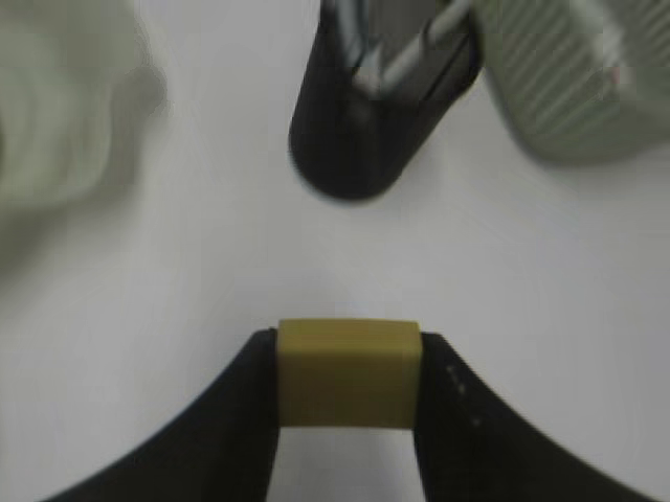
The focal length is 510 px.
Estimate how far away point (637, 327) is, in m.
0.340
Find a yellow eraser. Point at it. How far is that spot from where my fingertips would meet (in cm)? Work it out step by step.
Where the fingertips would meet: at (346, 385), depth ≈ 12.0 cm
Yellow eraser: at (348, 388), depth ≈ 10.7 cm
Ahead = object depth - fingertip depth = 10.7 - 12.0 = -1.3 cm
Right of the fingertips ≈ 0.0 cm
Down from the fingertips ≈ -0.3 cm
Total distance = √(ahead² + right² + down²) = √((-1.3)² + 0.0² + (-0.3)²) = 1.3 cm
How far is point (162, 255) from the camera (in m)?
0.285
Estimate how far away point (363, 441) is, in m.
0.275
